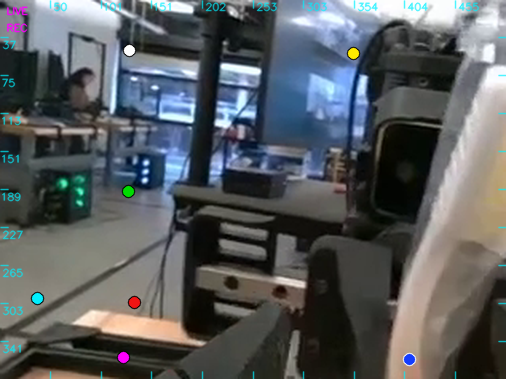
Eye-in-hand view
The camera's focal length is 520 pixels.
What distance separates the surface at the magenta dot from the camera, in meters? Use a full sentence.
The distance from the camera to the surface at the magenta dot is 0.61 metres.
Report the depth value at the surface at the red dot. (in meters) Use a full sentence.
The surface at the red dot lies at roughly 3.20 metres from the camera.
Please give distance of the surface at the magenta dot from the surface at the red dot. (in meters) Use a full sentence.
As the crow flies, the surface at the magenta dot to the surface at the red dot is 2.69 metres.
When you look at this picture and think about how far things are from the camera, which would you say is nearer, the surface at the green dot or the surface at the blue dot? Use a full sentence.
Comparing how far the surface at the green dot and the surface at the blue dot are from the camera, the nearer is the surface at the blue dot.
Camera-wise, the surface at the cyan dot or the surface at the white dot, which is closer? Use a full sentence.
Looking at the surface at the cyan dot and the surface at the white dot, what sits nearer the lens is the surface at the cyan dot.
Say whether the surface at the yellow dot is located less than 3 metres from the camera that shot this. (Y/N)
Y
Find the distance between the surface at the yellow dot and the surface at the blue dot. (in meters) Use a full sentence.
Measured point to point, the surface at the yellow dot and the surface at the blue dot are 1.31 metres apart.
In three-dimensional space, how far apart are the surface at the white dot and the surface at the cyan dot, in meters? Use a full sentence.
A straight line from the surface at the white dot to the surface at the cyan dot would be 3.28 metres long.
